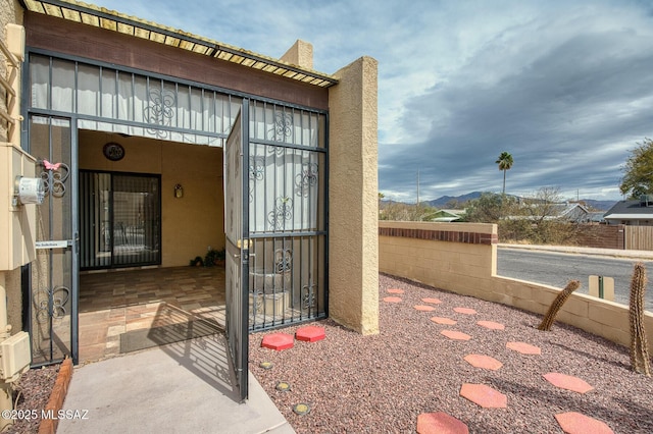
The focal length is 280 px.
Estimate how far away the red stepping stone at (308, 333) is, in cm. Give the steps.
Edges: (295, 333), (325, 333)
Physical size ≈ 39.8 cm
Size in the image = 325 − 295 = 30 px
Distance = focal length × physical size ÷ size in the image = 280 × 39.8 ÷ 30 = 371.5 cm
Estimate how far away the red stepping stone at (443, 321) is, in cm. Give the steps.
Edges: (430, 319), (456, 322)
Physical size ≈ 40.7 cm
Size in the image = √((456 − 430)² + (322 − 319)²) = 26 px
Distance = focal length × physical size ÷ size in the image = 280 × 40.7 ÷ 26 = 438.3 cm
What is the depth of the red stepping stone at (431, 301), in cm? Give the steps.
Edges: (421, 299), (441, 302)
Physical size ≈ 38.9 cm
Size in the image = √((441 − 421)² + (302 − 299)²) = 20 px
Distance = focal length × physical size ÷ size in the image = 280 × 38.9 ÷ 20 = 544.6 cm
